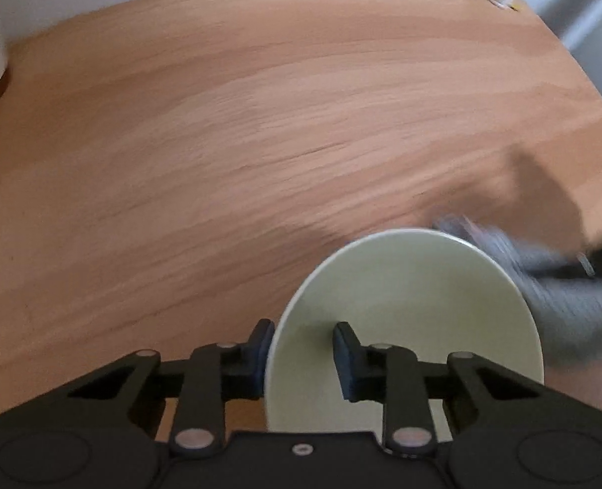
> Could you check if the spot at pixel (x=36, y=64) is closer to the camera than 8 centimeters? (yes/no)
no
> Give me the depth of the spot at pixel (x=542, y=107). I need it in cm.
Maybe 29.8 centimeters.
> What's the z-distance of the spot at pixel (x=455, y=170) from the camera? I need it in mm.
It's 235 millimeters away.
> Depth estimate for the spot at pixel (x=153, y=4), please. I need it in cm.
Somewhere near 22.9 centimeters.
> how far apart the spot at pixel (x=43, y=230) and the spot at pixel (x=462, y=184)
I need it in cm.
25.7 centimeters or so.
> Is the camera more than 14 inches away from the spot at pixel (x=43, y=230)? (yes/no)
no
